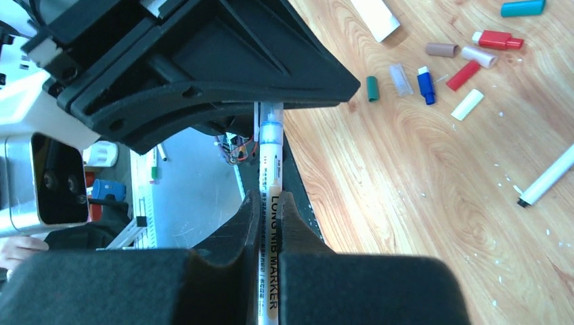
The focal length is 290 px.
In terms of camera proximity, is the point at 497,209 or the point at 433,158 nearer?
the point at 497,209

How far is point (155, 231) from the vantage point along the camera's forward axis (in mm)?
715

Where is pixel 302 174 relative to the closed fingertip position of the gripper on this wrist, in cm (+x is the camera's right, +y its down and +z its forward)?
(3.2, 0.0, 27.4)

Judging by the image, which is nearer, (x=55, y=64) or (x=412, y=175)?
(x=55, y=64)

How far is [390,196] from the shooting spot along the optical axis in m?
0.33

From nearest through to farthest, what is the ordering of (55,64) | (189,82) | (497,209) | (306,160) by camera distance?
1. (55,64)
2. (189,82)
3. (497,209)
4. (306,160)

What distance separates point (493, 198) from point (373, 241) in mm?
128

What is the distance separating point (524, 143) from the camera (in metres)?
0.25

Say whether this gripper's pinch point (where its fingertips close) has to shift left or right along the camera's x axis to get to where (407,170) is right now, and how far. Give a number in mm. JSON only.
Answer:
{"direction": "right", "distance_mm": 142}

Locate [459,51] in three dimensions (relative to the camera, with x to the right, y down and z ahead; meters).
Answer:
(0.182, -0.114, 0.300)

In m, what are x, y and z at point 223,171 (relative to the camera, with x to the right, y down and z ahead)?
(-0.115, 0.021, 0.556)

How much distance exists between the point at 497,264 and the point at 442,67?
0.20m

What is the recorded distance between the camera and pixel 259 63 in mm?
138

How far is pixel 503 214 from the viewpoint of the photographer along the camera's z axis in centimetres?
25.5

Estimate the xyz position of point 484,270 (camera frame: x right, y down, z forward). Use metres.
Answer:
(0.179, 0.098, 0.258)

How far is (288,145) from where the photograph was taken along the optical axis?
452mm

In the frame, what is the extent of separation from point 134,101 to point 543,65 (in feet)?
1.06

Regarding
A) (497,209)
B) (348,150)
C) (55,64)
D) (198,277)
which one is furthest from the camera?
(348,150)

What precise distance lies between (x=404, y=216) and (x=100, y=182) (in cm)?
272.5

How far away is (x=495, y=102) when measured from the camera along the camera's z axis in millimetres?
272

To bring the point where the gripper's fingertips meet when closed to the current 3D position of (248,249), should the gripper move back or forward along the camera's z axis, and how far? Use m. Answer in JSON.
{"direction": "back", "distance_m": 0.072}

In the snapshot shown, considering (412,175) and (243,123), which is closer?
(412,175)

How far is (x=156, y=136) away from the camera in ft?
0.50

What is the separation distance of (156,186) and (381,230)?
0.60 m

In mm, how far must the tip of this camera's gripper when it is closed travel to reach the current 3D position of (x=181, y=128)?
64

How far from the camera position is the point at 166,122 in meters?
0.15

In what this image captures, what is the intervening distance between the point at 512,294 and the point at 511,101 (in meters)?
0.17
